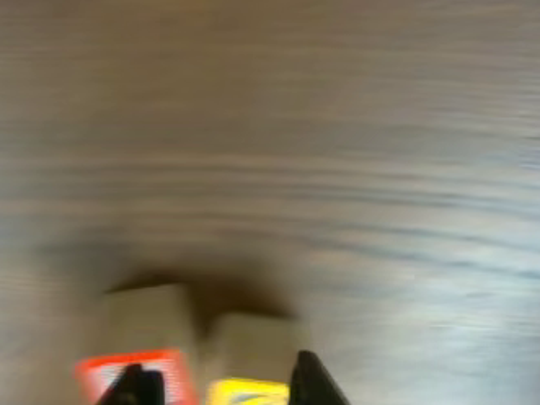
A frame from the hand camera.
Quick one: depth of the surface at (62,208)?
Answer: Roughly 0.161 metres.
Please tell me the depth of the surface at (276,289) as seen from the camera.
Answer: The camera is 0.181 metres from the surface at (276,289).
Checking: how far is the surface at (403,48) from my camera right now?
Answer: The depth is 0.143 metres.
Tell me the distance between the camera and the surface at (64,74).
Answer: Looks like 0.140 metres.
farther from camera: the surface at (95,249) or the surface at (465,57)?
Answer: I think the surface at (95,249).
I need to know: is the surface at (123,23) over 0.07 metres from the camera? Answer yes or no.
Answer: yes
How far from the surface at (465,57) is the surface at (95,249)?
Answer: I'd say 0.123 metres.
